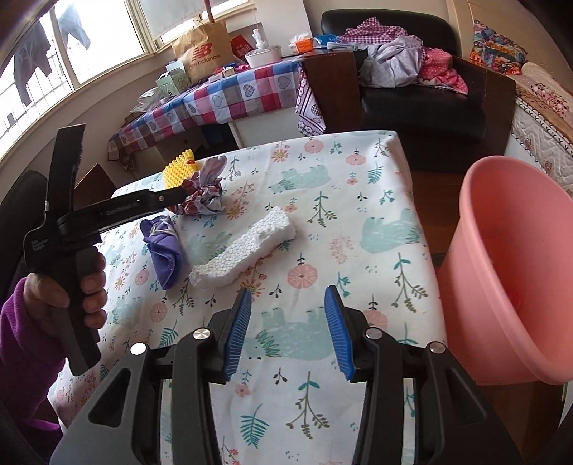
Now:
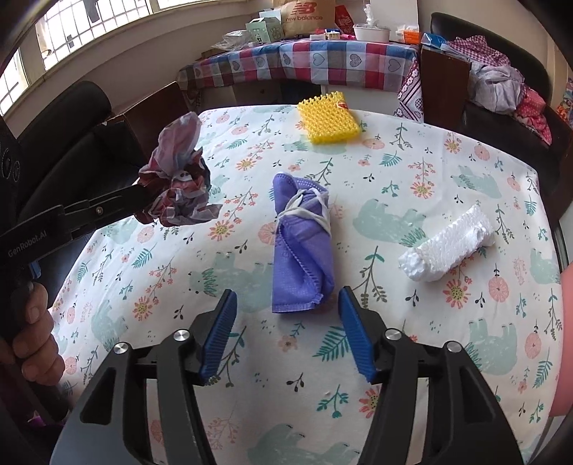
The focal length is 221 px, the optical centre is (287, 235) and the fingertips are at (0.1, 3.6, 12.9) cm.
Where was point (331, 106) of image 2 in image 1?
[181, 166]
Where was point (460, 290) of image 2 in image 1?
[253, 287]
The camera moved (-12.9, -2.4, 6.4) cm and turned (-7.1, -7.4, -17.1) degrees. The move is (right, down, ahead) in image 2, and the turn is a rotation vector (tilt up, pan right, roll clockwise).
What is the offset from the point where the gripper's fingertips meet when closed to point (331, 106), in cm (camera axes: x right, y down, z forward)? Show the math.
Same point in image 1: (181, 166)
Lens distortion: too large to triangulate
Estimated depth ≈ 22.4 cm
Right of the camera ≈ 5.1 cm
Down from the camera ≈ -15.2 cm
Offset = (right, down, depth) - fingertips = (5.1, -15.2, 22.4) - (0.1, 3.6, 12.9) = (5.0, -18.8, 9.5) cm
Between the fingers? no
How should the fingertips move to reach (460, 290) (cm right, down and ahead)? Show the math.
Same point in image 1: (253, 287)
Lens distortion: too large to triangulate
Estimated depth ≈ 11.2 cm
Right of the camera ≈ 11.7 cm
Down from the camera ≈ 3.7 cm
Offset = (right, down, depth) - fingertips = (11.7, 3.7, 11.2) - (0.1, 3.6, 12.9) = (11.6, 0.1, -1.7) cm
Between the fingers? no
